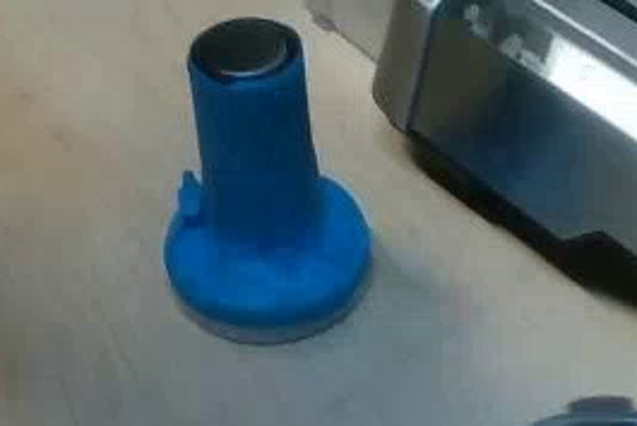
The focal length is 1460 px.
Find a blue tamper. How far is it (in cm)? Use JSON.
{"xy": [268, 246], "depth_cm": 34.5}
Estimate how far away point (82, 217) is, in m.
0.385
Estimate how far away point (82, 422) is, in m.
0.338
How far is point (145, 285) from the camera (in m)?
0.368
